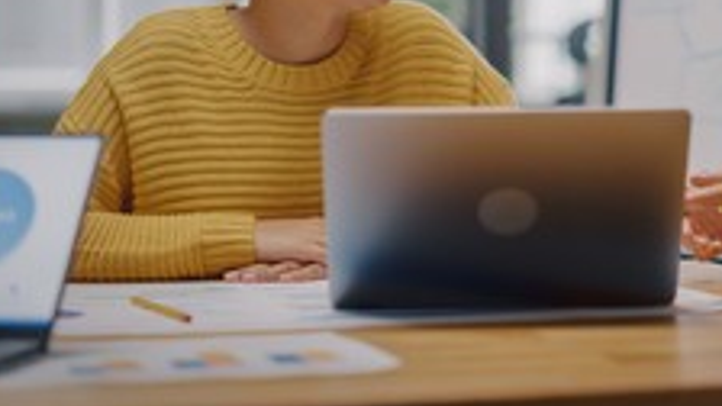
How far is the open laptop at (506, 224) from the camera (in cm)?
125.3
